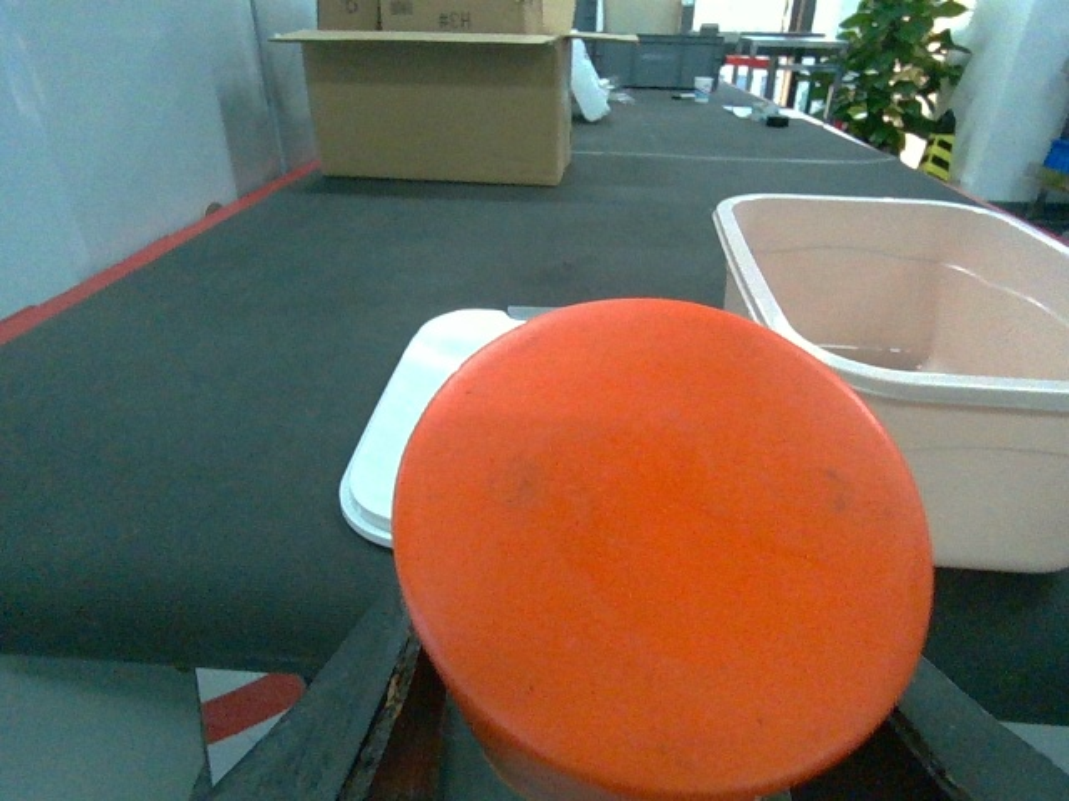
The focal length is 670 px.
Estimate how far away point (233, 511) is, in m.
0.447
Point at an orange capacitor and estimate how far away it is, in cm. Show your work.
Position in the image: (667, 559)
Edges: (395, 549), (931, 549)
Apparent span = 931 - 395 = 536 px
Physical span ~ 5.2 cm
Distance from the camera = focal length * physical span / apparent span = 670 * 5.2 / 536 = 6.5 cm
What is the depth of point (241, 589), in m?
0.403
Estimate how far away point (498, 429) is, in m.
0.064
